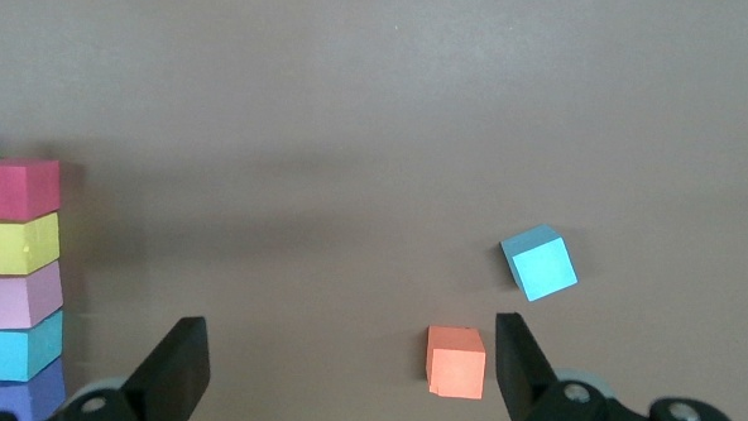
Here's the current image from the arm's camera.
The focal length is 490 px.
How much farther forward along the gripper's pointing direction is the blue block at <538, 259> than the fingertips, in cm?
Roughly 38.5cm.

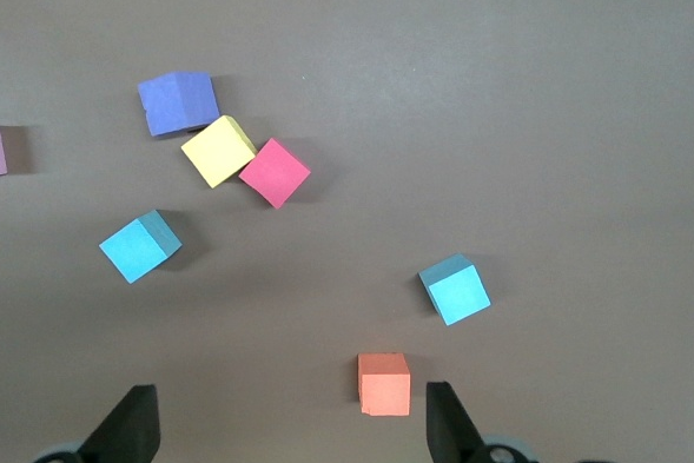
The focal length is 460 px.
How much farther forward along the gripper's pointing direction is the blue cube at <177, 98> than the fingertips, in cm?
Roughly 35.4cm.

